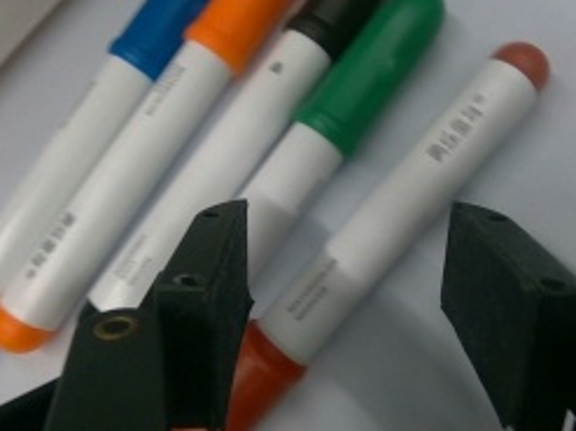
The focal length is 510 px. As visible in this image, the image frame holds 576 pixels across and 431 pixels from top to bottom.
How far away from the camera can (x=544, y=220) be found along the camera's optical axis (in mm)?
118

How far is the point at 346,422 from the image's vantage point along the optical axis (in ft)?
0.383

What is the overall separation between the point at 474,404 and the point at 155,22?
0.122 meters

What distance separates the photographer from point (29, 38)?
15.6 centimetres

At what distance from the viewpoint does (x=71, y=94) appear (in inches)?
5.88

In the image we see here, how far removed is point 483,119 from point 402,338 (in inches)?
2.10

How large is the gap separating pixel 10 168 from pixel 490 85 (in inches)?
5.22

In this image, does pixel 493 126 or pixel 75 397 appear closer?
pixel 75 397

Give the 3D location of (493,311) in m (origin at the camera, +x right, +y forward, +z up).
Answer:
(0.032, 0.078, -0.015)

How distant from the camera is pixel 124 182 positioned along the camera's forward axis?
12.6 cm

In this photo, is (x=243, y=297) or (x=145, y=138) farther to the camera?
(x=145, y=138)

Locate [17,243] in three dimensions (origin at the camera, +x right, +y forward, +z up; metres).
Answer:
(-0.067, 0.127, -0.007)

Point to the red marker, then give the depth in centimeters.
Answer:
[411,173], 11.3 centimeters

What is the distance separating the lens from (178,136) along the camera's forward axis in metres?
0.129

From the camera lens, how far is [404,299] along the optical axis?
12.0cm

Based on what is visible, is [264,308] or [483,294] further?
[264,308]

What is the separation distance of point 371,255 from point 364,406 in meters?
0.035

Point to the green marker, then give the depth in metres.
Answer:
[353,99], 0.119 metres

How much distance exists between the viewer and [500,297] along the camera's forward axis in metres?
0.075
